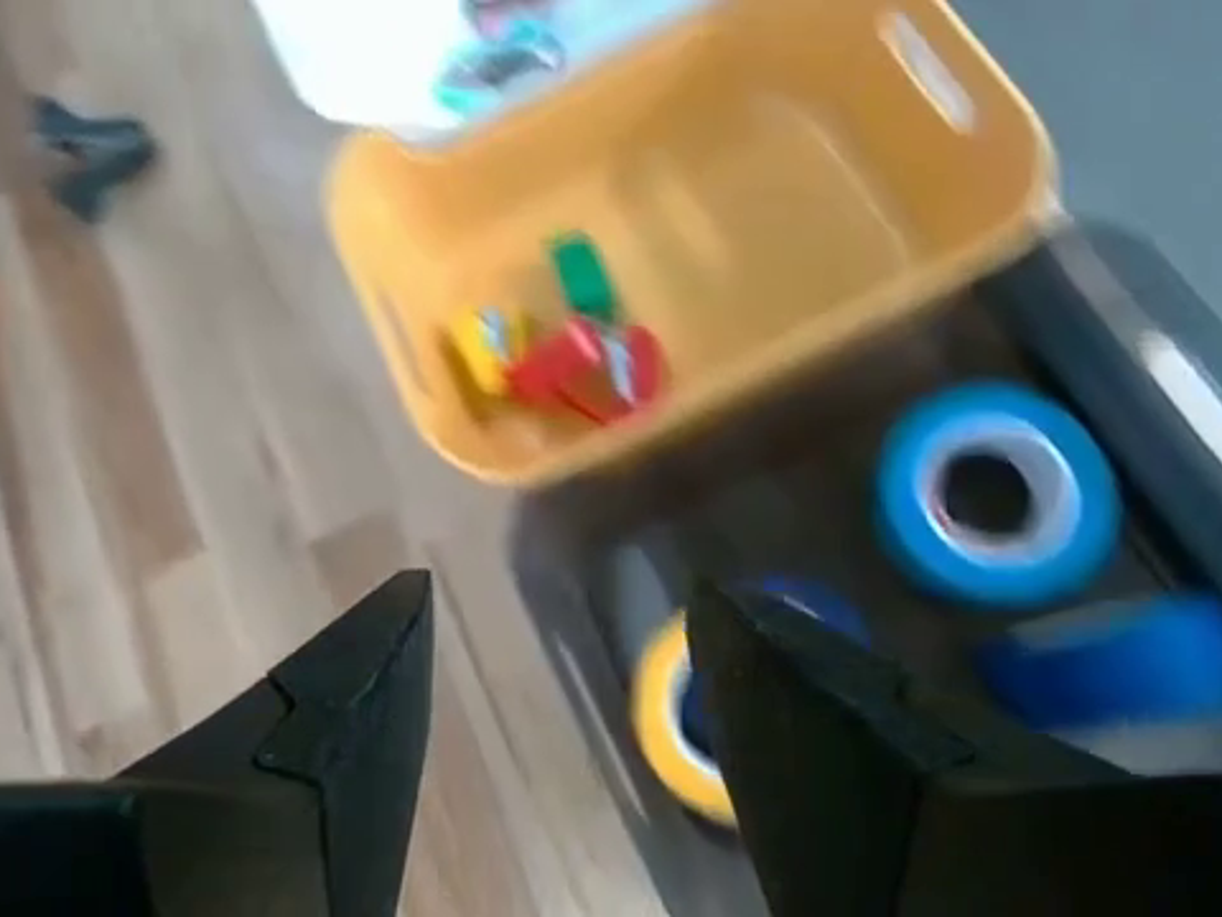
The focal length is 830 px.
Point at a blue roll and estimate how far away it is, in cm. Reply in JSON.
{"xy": [1024, 569], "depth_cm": 23.2}
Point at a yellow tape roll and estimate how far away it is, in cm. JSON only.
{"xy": [691, 775], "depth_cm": 23.8}
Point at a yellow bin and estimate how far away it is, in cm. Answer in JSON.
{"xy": [798, 164], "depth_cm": 32.9}
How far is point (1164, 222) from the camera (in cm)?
30.0
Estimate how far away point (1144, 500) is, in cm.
26.4
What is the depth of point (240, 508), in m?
0.35
